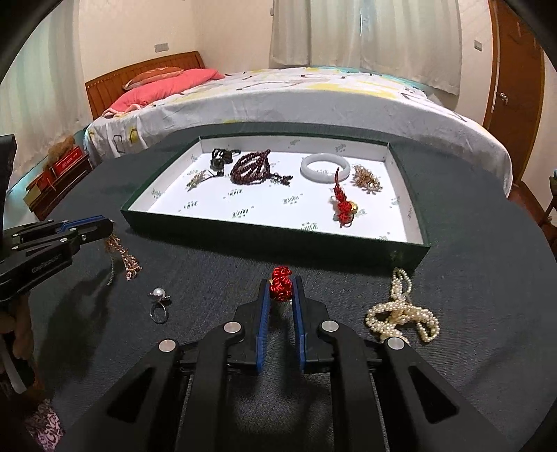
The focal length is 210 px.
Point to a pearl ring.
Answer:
(159, 299)

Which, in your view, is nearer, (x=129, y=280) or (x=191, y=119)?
(x=129, y=280)

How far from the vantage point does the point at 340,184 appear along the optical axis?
255 millimetres

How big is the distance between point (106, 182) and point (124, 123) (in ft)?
2.07

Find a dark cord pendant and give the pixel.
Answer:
(223,158)

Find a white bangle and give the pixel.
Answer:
[326, 167]

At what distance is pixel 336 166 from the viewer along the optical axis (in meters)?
0.29

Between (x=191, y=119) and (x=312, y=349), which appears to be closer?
(x=312, y=349)

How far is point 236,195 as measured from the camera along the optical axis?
254 mm

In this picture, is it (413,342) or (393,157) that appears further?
(393,157)

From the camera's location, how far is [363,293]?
0.511ft

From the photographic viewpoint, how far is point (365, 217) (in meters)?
0.21

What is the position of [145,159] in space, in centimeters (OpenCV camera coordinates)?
(-30.6, -16.5, 39.0)

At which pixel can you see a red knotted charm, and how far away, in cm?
(280, 287), 11.8 cm

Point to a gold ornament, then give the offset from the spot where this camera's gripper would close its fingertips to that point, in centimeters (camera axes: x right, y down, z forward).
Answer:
(367,179), offset (10.7, -10.3, 11.5)

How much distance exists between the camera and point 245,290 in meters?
0.17

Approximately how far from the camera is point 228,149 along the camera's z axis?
344mm

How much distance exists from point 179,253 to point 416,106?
55.8cm

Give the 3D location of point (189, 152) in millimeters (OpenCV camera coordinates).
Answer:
(-156, -138, 322)

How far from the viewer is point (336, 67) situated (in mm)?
1306

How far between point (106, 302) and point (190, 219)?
13.2 centimetres

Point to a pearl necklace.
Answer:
[400, 313]

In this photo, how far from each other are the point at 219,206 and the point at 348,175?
0.17 meters
